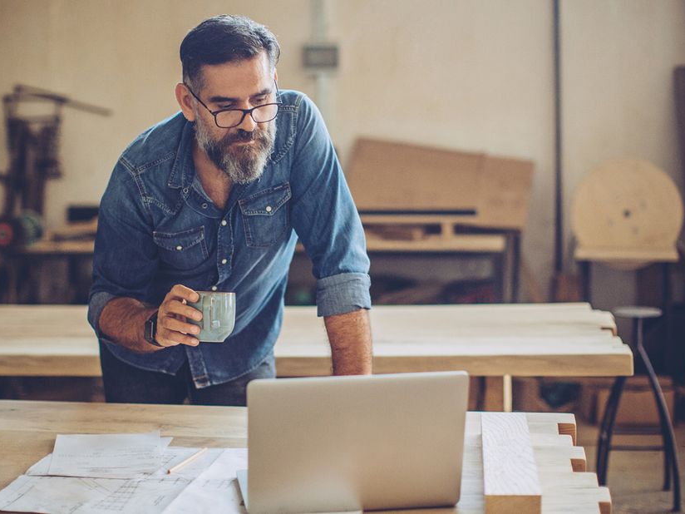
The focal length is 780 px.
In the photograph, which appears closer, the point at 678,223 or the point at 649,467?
the point at 649,467

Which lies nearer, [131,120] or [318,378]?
[318,378]

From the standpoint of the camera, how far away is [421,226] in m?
4.58

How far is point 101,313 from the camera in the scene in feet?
5.90

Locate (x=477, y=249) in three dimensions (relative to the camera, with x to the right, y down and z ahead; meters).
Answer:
(0.75, -0.04, 4.40)

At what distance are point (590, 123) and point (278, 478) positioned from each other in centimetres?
415

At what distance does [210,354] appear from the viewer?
6.54ft

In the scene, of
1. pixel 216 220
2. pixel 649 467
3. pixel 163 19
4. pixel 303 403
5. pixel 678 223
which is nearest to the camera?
pixel 303 403

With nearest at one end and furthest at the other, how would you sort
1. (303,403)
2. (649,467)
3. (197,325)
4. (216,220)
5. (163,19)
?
(303,403)
(197,325)
(216,220)
(649,467)
(163,19)

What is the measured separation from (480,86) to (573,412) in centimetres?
205

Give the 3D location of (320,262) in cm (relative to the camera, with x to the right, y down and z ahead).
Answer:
(-5, 1, 179)

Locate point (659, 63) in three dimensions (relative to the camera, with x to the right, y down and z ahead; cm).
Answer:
(188, -115, 475)

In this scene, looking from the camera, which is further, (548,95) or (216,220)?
(548,95)

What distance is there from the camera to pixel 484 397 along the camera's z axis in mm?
2489

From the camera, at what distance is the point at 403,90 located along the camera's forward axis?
4.99 m

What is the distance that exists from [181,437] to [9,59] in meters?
4.52

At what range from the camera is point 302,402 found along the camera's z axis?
114 centimetres

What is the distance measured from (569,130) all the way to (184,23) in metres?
2.55

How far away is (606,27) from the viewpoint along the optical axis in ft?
15.6

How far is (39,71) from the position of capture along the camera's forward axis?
5239 mm

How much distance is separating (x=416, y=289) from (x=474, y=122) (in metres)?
1.14

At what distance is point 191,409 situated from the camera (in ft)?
5.65

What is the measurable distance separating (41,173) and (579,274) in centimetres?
353
